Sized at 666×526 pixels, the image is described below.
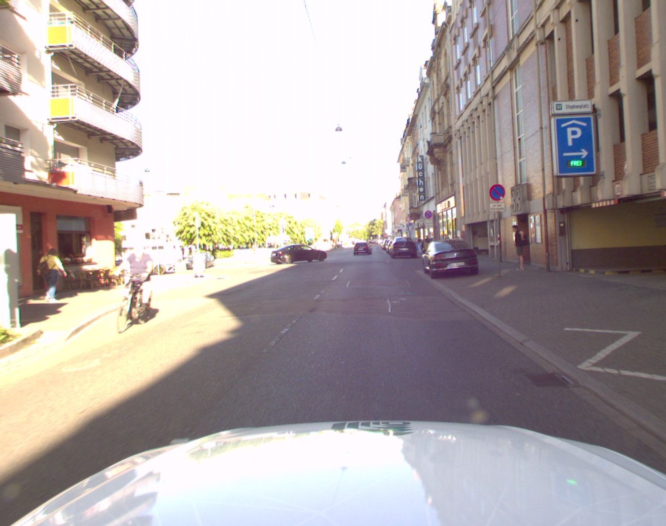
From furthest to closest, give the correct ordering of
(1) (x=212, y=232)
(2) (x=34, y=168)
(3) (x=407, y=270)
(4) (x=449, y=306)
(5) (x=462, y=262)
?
(1) (x=212, y=232) → (3) (x=407, y=270) → (2) (x=34, y=168) → (5) (x=462, y=262) → (4) (x=449, y=306)

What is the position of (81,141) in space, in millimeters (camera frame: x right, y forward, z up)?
(-10877, 21719, 5274)

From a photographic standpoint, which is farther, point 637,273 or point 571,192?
point 571,192

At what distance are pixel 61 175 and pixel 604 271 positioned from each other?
19573mm

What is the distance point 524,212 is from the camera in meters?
18.7

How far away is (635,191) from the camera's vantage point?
10934 millimetres

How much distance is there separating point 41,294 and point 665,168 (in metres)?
17.6

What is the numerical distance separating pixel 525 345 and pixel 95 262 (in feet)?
69.1

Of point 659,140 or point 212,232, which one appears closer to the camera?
point 659,140

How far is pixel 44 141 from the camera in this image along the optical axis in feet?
63.4

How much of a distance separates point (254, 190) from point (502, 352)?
2914 inches

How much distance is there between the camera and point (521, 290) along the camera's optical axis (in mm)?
12532

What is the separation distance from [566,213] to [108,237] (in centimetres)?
2027

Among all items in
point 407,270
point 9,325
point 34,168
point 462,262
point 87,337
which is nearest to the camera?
point 9,325

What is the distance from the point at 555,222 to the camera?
53.0 ft

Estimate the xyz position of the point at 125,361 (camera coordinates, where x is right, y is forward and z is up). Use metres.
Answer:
(-2.97, 7.32, -1.39)

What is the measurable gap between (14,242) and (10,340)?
2.89 m

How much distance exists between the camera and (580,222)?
643 inches

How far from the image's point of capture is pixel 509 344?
7.03m

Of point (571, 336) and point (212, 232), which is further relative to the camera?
point (212, 232)

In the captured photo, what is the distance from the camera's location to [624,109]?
11.0 m

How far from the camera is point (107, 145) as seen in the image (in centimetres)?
2381

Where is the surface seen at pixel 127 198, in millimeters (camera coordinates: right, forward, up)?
(-9332, 22849, 2977)
